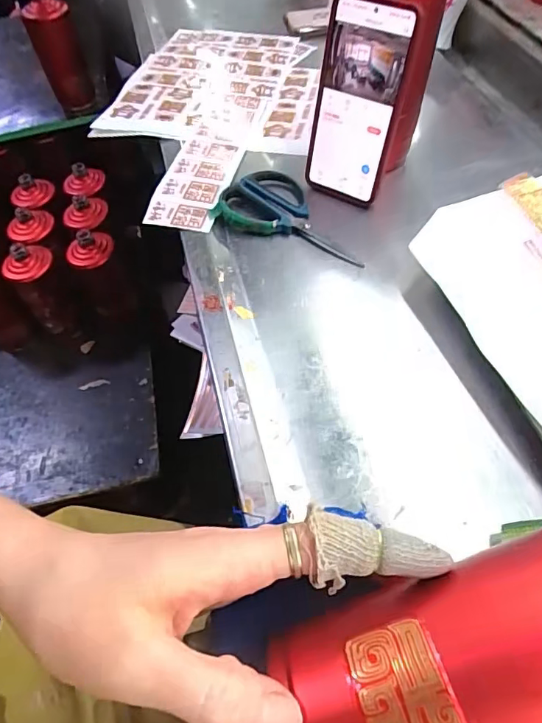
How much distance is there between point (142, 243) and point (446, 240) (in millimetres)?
828

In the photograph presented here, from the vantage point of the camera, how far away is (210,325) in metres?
0.415

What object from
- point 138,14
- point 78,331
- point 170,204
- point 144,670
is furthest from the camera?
point 78,331

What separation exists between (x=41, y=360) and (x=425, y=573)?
33.49 inches

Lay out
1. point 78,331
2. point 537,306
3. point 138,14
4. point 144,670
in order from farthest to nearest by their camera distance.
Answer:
point 78,331 > point 138,14 > point 537,306 > point 144,670

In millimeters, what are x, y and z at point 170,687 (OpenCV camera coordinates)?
(-31, 102, 155)

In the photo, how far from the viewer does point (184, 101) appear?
0.632 metres

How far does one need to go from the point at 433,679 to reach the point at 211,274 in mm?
349

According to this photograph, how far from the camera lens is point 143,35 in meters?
0.759

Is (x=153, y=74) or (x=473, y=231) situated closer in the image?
(x=473, y=231)

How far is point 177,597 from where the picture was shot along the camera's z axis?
179 mm

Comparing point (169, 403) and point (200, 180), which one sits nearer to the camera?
point (200, 180)

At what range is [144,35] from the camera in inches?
29.81

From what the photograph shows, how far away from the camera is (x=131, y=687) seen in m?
0.155

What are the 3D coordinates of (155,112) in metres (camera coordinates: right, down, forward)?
(-0.144, -0.311, 0.613)

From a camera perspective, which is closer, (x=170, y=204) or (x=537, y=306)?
(x=537, y=306)

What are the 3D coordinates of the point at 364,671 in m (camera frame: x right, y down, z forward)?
(0.033, 0.109, 0.174)

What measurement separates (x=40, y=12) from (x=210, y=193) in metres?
0.647

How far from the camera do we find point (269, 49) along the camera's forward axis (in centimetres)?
73.4

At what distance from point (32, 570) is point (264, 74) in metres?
0.701

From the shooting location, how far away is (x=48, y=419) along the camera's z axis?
838 millimetres

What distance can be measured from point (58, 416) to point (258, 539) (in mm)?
736

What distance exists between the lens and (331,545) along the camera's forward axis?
189mm
